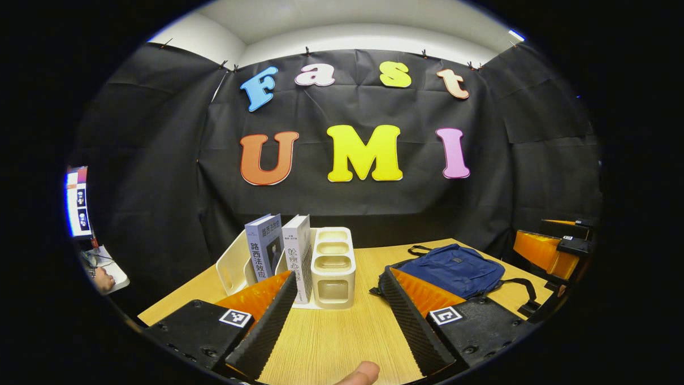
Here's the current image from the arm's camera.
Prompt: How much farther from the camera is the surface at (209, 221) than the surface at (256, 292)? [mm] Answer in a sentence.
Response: Along the optical axis, the surface at (209, 221) is offset behind the surface at (256, 292) by 678 millimeters.

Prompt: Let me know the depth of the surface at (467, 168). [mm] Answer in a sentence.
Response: From the lens, the surface at (467, 168) is about 771 millimeters away.

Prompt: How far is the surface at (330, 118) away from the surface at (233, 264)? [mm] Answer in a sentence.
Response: The surface at (330, 118) and the surface at (233, 264) are 798 millimeters apart.

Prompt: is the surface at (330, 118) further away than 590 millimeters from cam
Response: yes

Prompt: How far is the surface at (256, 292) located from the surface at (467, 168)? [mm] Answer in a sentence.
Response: The direct distance between the surface at (256, 292) and the surface at (467, 168) works out to 1002 millimeters.

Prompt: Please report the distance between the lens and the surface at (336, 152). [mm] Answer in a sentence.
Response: The range from the camera to the surface at (336, 152) is 807 millimeters.

